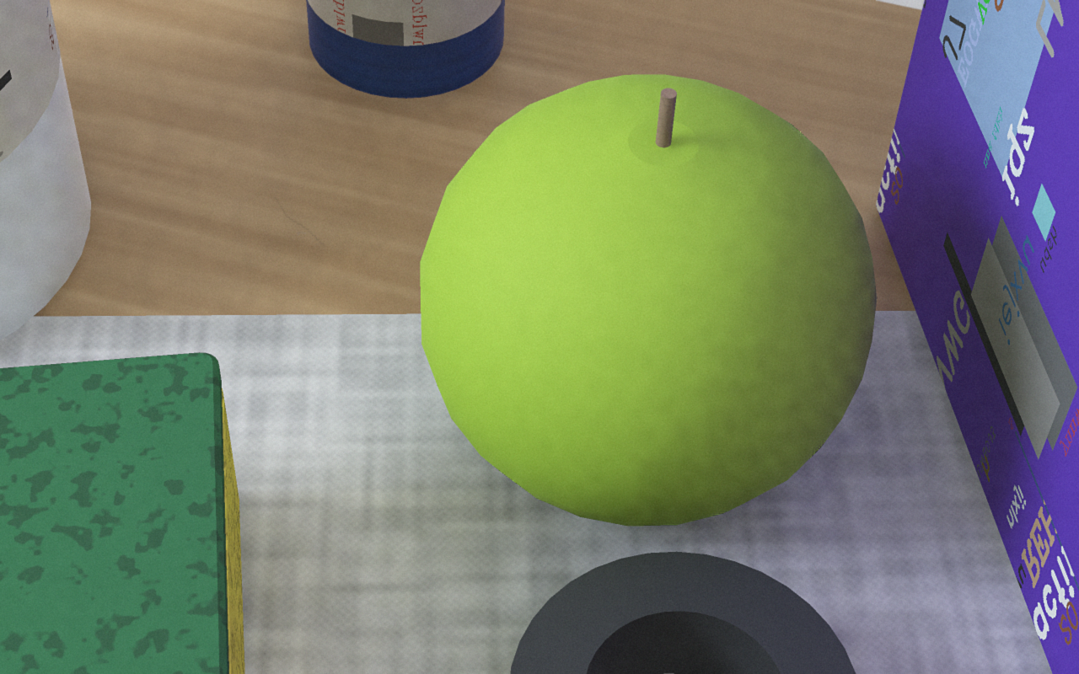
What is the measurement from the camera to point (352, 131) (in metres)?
0.396

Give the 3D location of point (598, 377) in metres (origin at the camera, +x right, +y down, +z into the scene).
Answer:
(0.009, 0.006, 0.277)

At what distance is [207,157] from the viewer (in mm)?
389

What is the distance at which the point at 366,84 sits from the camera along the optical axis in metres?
0.403

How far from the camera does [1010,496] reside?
31.9 centimetres

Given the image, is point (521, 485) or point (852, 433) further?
point (852, 433)

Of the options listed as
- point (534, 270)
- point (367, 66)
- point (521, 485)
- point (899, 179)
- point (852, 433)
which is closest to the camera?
point (534, 270)

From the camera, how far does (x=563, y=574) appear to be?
0.318 meters

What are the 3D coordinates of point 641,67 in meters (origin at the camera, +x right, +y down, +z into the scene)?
(0.023, -0.062, 0.414)

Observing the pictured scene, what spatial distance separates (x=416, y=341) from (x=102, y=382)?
0.255 feet

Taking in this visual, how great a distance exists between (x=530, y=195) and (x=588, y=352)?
28 mm

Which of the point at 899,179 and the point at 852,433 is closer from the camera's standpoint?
the point at 852,433

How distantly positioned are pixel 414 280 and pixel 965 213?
0.110 meters

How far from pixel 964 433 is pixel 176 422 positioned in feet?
0.487

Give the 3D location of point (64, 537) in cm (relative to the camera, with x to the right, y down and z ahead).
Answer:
(-7.2, 3.0, 27.1)

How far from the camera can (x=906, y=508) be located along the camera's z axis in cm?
33.0

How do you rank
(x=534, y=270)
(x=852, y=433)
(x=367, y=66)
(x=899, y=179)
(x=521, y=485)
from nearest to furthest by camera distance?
(x=534, y=270)
(x=521, y=485)
(x=852, y=433)
(x=899, y=179)
(x=367, y=66)

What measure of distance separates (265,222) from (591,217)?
11.7 centimetres

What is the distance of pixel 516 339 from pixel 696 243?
0.105 feet

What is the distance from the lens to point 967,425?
1.110 feet

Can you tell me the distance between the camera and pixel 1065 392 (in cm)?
29.2

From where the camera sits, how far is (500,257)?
284 mm
